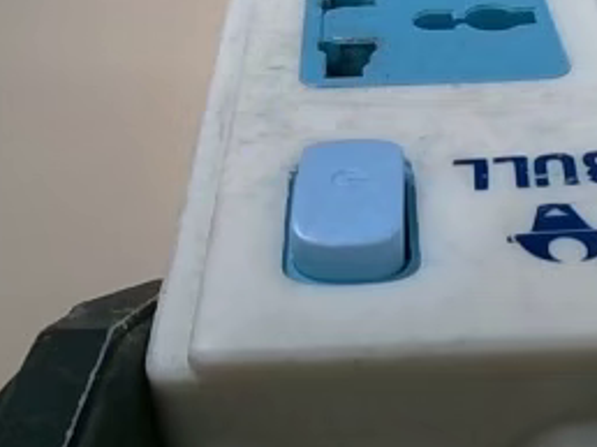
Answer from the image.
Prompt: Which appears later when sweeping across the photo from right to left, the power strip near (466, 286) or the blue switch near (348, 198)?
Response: The blue switch

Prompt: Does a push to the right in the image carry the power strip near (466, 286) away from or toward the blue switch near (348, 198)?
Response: Away from

